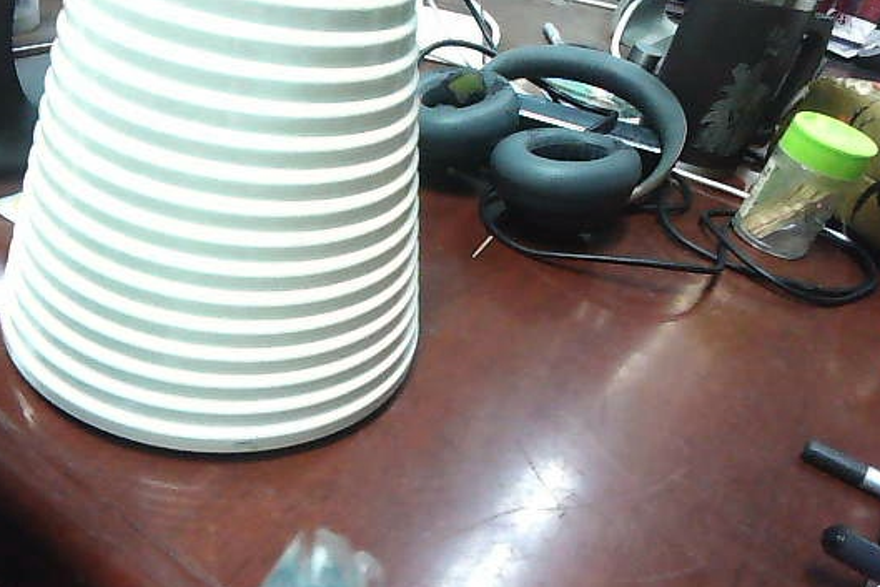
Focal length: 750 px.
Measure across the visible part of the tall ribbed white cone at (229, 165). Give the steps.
Real size ≈ 13.1 cm
Opposite edges: (29, 165), (416, 165)
Size in pixels = 416 − 29 = 387 px
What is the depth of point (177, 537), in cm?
22.9
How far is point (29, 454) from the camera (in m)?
0.244
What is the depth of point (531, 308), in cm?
37.4
